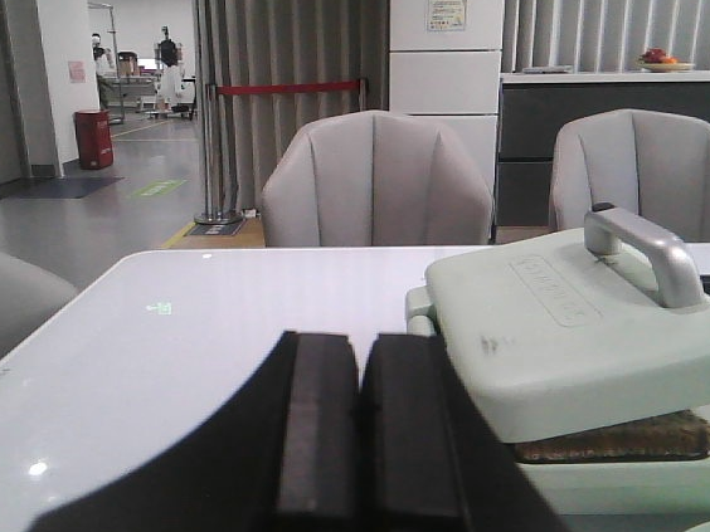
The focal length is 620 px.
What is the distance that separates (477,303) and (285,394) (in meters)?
0.37

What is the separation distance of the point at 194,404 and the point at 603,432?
1.080 feet

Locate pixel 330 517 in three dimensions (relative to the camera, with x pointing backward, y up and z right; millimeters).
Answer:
(-72, -28, -3)

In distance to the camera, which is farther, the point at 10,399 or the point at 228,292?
the point at 228,292

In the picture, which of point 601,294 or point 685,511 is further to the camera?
point 601,294

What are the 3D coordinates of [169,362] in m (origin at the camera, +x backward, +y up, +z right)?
(-0.603, -0.093, -0.178)

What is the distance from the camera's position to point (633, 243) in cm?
39.8

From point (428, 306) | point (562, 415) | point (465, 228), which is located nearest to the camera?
point (562, 415)

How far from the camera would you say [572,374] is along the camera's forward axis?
339 mm

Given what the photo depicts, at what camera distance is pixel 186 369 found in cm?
58.9

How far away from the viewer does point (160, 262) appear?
2.904ft

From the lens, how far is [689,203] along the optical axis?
4.424 ft

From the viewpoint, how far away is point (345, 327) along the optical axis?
0.67m

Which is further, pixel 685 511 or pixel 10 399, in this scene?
pixel 10 399

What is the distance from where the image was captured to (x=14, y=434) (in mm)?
493

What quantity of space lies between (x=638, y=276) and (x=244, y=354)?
0.37m

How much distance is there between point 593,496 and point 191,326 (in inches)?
17.97

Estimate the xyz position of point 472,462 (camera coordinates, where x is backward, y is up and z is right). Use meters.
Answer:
(-0.079, -0.025, 0.015)

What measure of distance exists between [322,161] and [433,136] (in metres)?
0.25

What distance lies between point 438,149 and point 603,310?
39.23 inches

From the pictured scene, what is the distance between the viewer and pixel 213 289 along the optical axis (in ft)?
2.57

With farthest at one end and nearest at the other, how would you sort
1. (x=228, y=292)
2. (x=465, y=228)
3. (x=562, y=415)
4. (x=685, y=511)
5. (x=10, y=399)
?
(x=465, y=228), (x=228, y=292), (x=10, y=399), (x=685, y=511), (x=562, y=415)

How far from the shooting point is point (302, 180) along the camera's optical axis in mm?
1324
